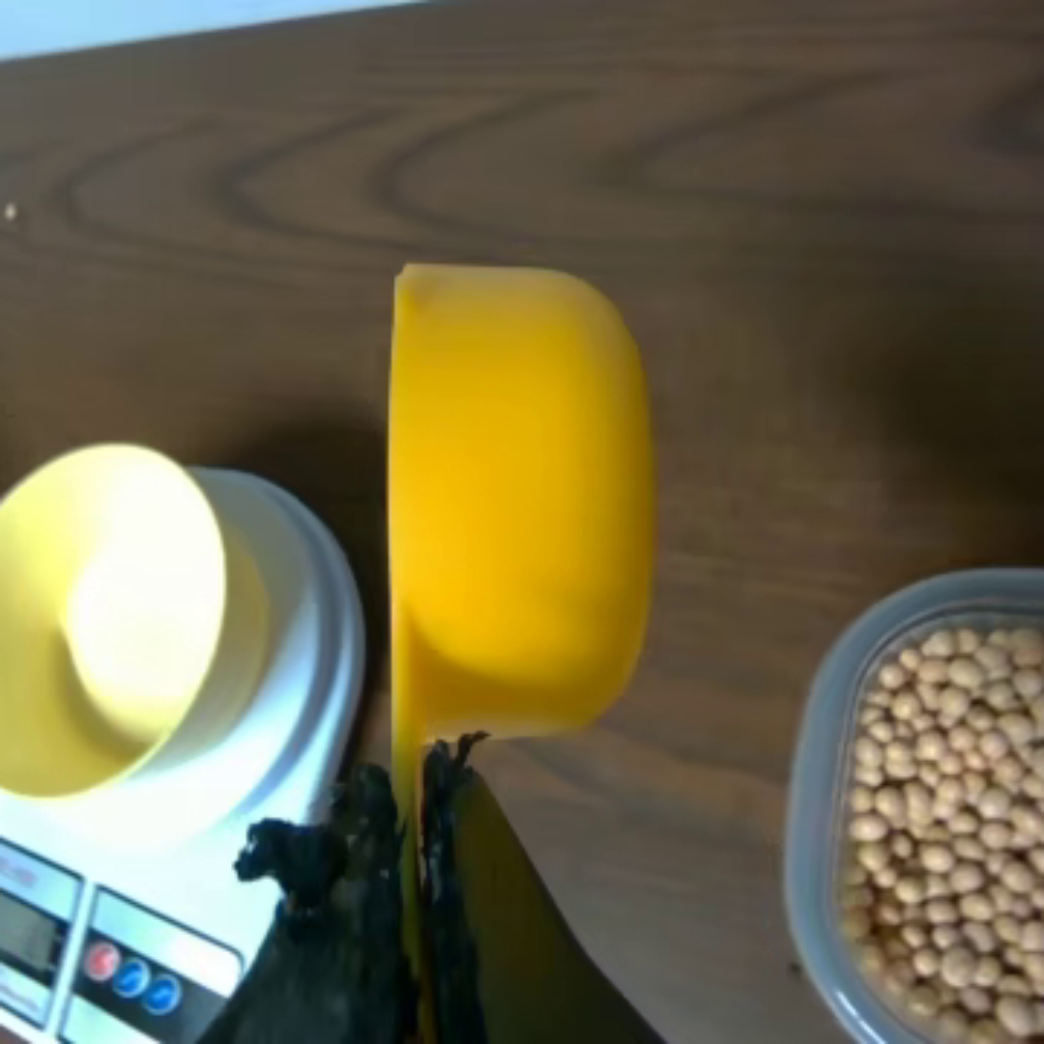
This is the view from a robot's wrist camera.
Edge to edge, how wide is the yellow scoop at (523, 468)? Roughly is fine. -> Around 3cm, I'd say.
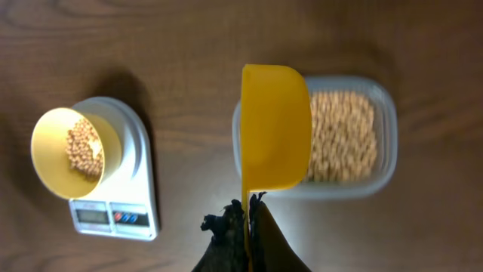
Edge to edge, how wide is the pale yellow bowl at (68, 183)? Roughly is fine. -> Around 12cm, I'd say.
